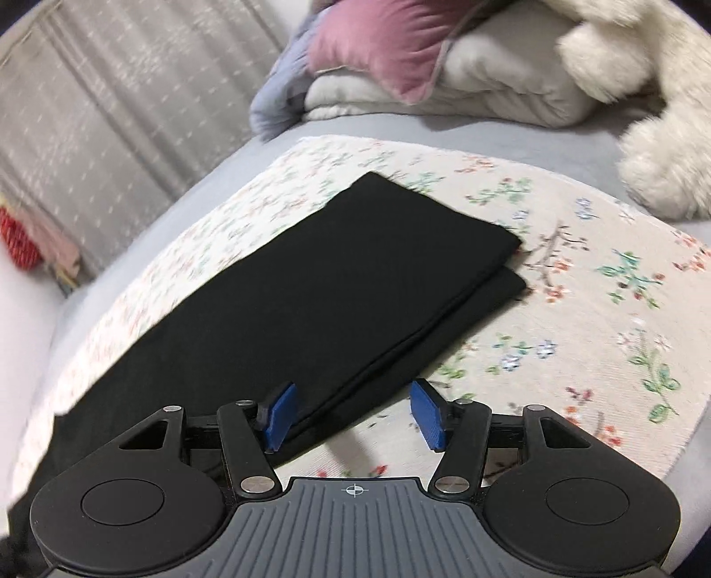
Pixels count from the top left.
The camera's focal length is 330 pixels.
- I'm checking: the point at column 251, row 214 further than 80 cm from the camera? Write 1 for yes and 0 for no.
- 0
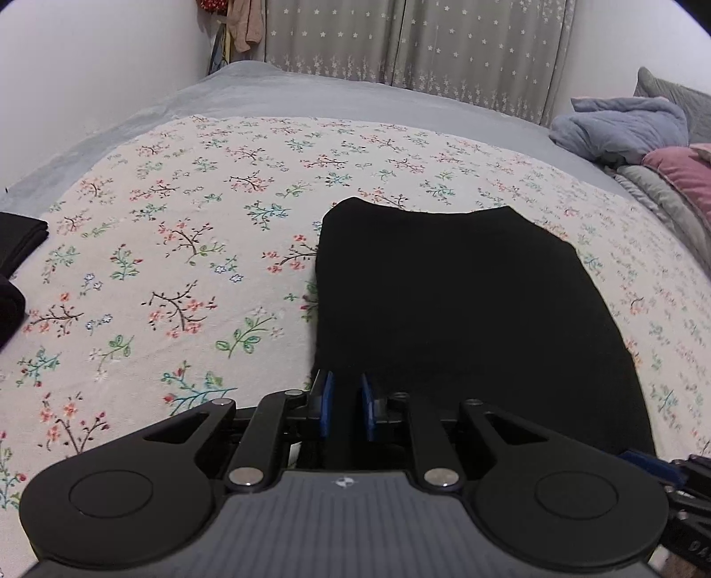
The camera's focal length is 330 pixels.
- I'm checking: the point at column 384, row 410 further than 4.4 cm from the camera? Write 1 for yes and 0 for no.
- 1
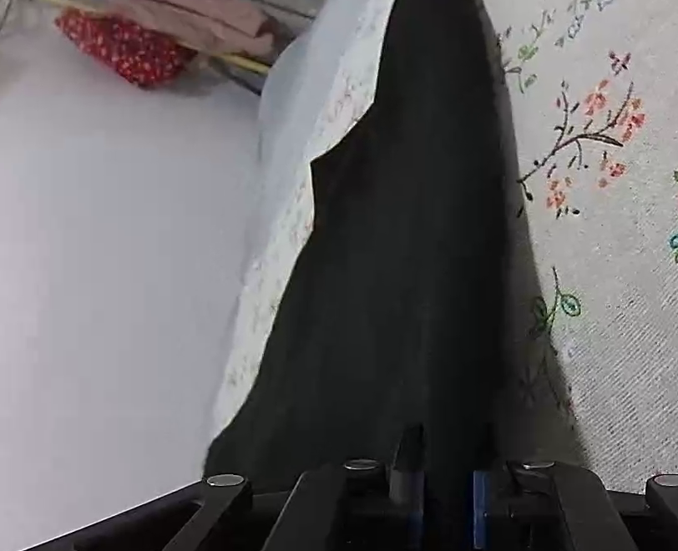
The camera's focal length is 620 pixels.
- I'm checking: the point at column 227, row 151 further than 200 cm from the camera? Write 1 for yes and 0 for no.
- 1
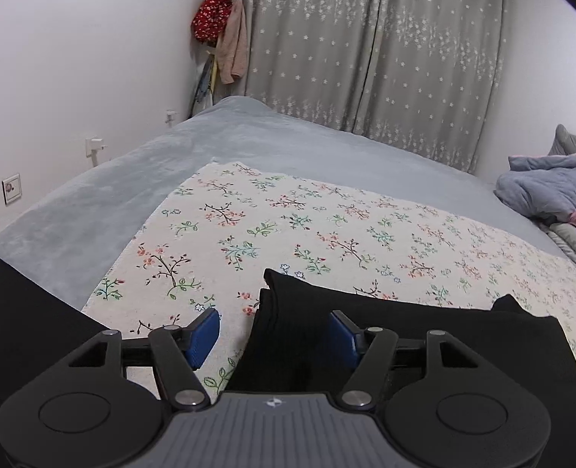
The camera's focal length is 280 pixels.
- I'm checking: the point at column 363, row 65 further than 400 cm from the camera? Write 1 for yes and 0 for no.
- 0
